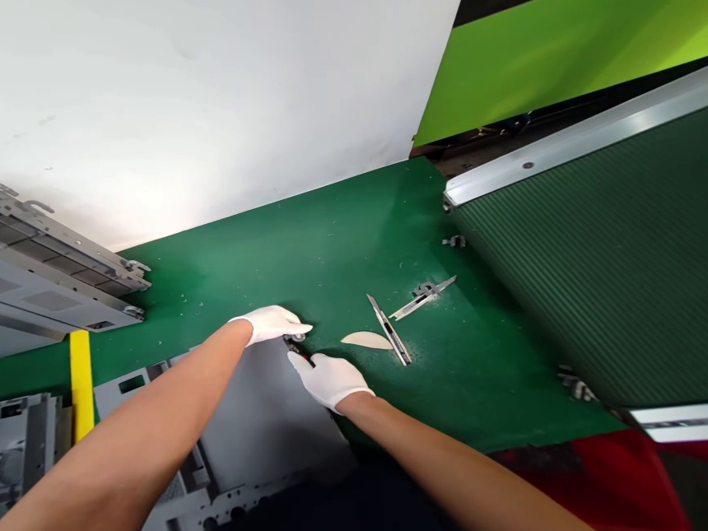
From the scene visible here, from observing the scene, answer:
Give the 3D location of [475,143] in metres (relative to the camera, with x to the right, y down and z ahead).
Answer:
(0.528, -0.741, 1.408)

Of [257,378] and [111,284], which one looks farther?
[111,284]

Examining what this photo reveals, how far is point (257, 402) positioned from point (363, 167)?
2.207ft

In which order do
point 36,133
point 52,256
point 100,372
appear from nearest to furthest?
point 36,133, point 52,256, point 100,372

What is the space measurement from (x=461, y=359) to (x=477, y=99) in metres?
0.76

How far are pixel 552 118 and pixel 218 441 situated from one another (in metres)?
1.80

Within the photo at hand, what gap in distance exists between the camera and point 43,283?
328 millimetres

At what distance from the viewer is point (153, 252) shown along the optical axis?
1.845ft

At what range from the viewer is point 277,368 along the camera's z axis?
1.392 ft

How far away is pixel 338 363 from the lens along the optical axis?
16.16 inches

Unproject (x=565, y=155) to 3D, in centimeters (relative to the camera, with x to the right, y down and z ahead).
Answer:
(28.1, -19.9, 44.8)

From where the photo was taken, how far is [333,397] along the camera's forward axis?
1.180 ft

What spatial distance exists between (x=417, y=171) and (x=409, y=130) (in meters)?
0.11

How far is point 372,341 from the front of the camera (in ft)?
1.61

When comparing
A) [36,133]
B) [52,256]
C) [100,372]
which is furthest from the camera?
[100,372]

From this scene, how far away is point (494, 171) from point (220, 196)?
1.656 feet

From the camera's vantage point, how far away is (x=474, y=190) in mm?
472

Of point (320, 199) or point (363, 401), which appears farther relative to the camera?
point (320, 199)

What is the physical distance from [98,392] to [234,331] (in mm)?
428

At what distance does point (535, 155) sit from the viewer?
17.97 inches

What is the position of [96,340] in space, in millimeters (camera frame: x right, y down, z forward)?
(-590, 230, 477)

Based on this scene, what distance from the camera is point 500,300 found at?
542 millimetres

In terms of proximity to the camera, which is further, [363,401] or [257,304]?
[257,304]
